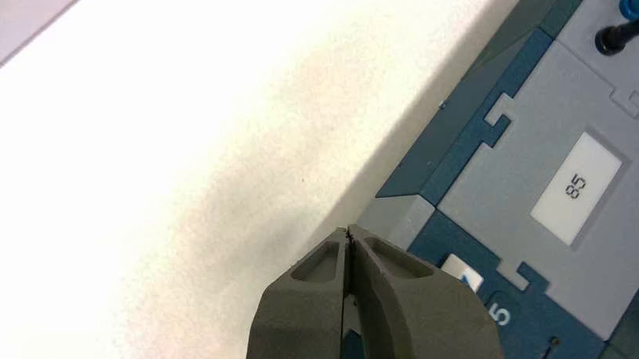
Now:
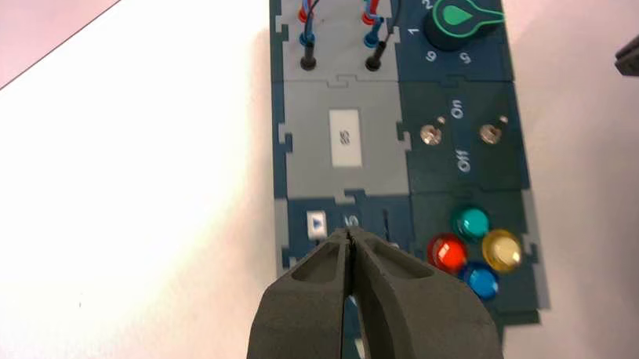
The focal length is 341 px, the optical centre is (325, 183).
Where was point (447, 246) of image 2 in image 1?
out of view
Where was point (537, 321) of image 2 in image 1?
out of view
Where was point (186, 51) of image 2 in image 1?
[174, 80]
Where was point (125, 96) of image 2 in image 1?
[69, 169]
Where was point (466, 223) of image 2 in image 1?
out of view
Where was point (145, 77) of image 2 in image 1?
[103, 133]
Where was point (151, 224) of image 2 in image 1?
out of view
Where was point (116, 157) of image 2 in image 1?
[64, 283]
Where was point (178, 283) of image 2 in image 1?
out of view
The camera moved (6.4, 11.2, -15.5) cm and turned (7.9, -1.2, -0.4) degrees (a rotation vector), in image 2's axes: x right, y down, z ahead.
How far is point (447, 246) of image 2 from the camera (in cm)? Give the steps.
Match in image 1: out of view, so can't triangulate
Depth ≈ 27.2 cm
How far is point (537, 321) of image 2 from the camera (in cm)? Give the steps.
Match in image 1: out of view, so can't triangulate
Depth ≈ 27.7 cm
